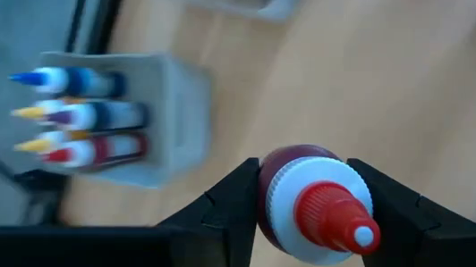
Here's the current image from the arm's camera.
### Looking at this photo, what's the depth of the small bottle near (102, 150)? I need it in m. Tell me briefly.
The depth of the small bottle near (102, 150) is 0.318 m.

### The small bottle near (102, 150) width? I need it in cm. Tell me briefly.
The real-world width of the small bottle near (102, 150) is close to 3.2 cm.

